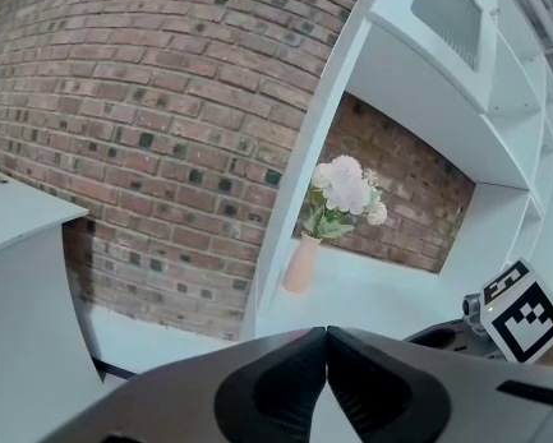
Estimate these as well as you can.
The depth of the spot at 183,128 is 50 cm.
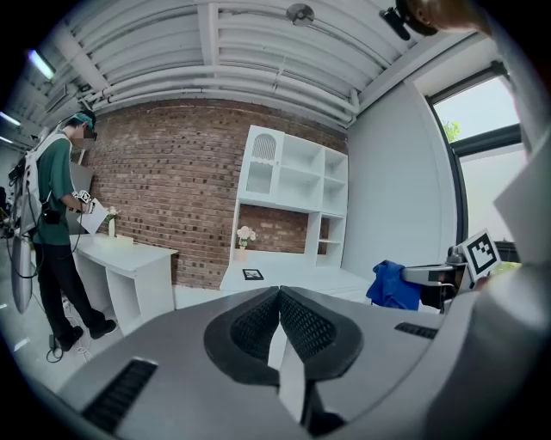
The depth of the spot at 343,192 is 120 cm.
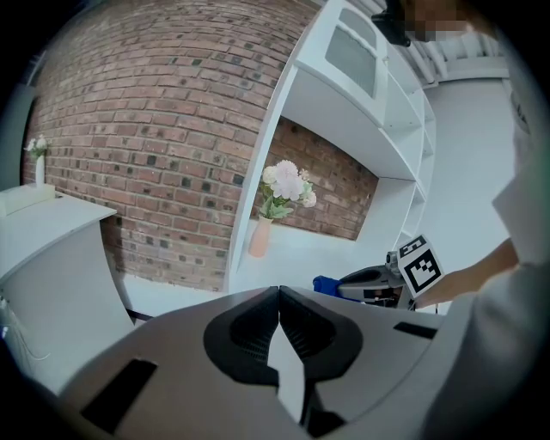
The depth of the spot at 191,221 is 50 cm.
